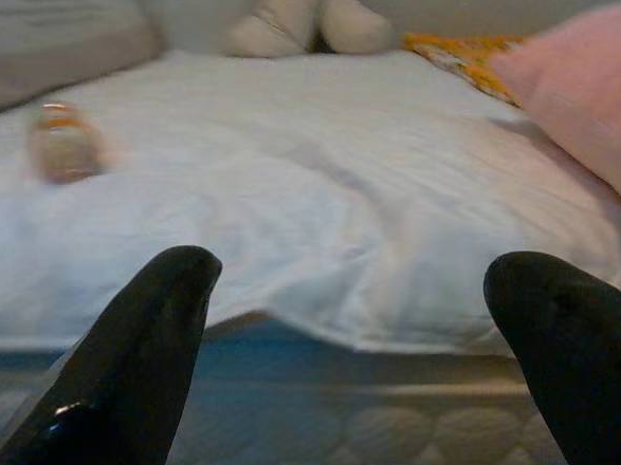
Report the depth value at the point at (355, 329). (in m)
0.276

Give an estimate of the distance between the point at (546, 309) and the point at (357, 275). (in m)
0.214

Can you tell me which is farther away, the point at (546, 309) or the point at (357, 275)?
point at (357, 275)

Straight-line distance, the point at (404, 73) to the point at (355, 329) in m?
0.745

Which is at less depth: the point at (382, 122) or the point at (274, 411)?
point at (274, 411)

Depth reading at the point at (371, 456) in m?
0.313

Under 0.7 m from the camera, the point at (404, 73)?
Nope.

